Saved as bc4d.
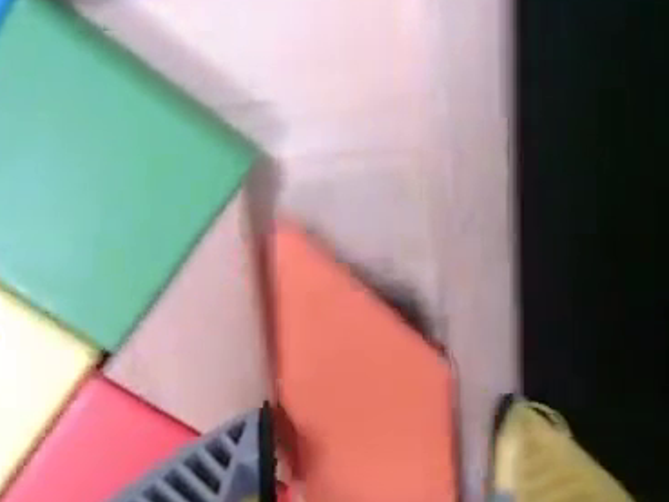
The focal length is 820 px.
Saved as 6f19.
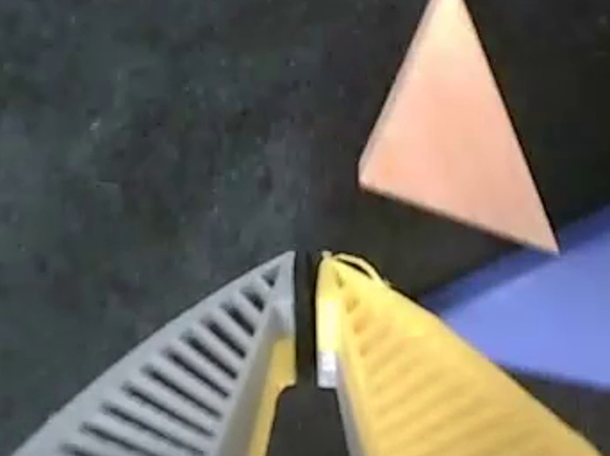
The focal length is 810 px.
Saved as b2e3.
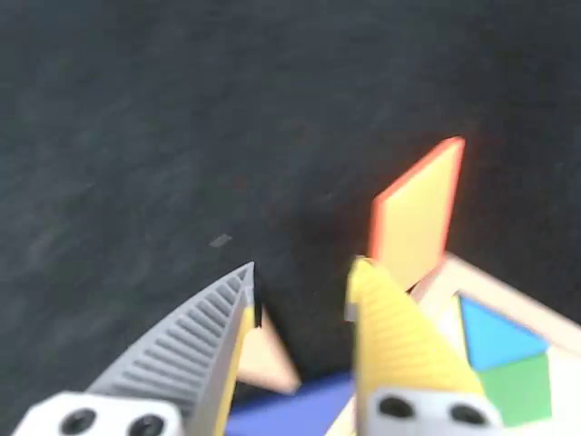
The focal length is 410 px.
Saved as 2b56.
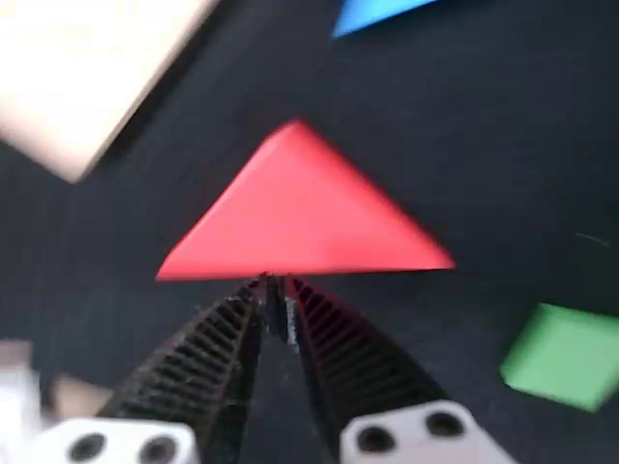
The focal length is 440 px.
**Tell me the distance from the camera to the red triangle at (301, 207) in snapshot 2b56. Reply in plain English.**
14.4 cm from the camera.

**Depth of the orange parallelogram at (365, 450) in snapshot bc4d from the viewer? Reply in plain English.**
Roughly 12.3 cm from the viewpoint.

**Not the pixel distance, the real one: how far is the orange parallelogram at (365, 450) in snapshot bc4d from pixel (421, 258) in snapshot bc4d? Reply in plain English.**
~3.0 cm

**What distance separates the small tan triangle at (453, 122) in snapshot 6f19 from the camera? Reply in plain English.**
Looks like 12.5 cm.

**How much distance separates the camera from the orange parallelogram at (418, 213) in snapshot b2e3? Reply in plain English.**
Its depth is about 14.4 cm.

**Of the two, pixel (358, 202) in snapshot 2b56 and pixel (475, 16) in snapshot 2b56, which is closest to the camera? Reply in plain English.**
Pixel (475, 16) in snapshot 2b56 sits closer.

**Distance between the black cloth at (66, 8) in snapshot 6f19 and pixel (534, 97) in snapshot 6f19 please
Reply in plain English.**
The distance is about 7.2 cm.

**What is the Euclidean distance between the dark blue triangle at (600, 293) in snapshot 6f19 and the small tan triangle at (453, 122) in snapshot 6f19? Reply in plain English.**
roughly 3.7 cm

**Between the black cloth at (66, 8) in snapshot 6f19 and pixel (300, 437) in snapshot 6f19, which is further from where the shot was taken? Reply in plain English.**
My answer is pixel (300, 437) in snapshot 6f19.

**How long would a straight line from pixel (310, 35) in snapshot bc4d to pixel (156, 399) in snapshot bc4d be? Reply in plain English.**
That's roughly 5.6 cm.

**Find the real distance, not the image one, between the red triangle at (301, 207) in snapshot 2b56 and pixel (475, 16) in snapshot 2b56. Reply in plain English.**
Looks like 7.3 cm.

